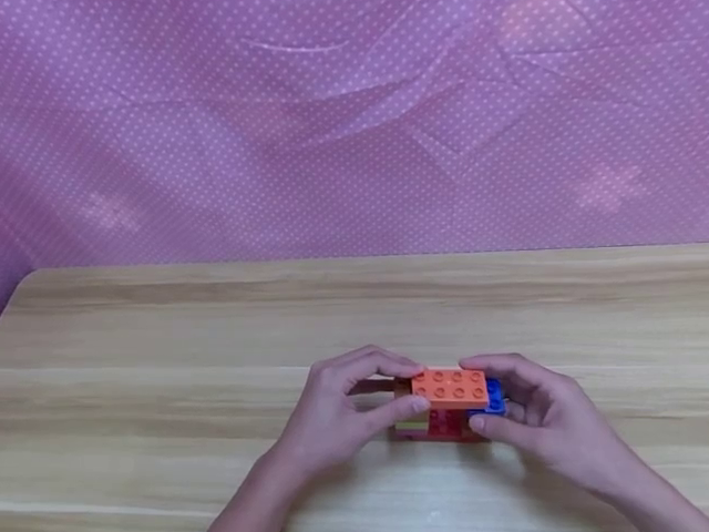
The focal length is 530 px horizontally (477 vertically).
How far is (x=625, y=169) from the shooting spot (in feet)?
2.056

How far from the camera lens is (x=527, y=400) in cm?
51.8

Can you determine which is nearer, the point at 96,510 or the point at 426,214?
the point at 96,510

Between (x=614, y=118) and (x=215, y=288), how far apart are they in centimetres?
53.1

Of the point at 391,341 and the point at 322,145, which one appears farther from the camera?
the point at 391,341

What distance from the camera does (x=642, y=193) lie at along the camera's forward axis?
2.160ft

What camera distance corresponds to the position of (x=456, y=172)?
2.069 ft

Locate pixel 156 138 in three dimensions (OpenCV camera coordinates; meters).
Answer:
(-0.223, -0.158, 0.572)

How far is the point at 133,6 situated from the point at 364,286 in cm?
44.3

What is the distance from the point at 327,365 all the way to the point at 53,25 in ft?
1.408

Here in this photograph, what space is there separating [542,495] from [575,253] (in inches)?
13.50

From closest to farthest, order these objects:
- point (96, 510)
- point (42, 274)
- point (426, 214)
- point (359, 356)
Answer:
point (359, 356) < point (96, 510) < point (426, 214) < point (42, 274)

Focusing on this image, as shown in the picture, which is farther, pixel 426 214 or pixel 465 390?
pixel 426 214

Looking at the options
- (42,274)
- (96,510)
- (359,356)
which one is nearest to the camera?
(359,356)

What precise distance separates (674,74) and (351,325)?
1.486 ft

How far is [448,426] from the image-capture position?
1.864 ft

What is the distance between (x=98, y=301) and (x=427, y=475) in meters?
0.493

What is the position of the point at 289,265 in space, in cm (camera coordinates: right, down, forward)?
(-9.4, -0.2, 75.4)

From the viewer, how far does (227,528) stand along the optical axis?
448mm

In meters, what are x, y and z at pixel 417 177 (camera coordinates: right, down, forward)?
(0.075, -0.118, 0.639)

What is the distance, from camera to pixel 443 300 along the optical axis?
68.5 cm

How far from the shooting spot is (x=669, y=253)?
0.724 metres

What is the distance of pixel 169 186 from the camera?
0.630 metres
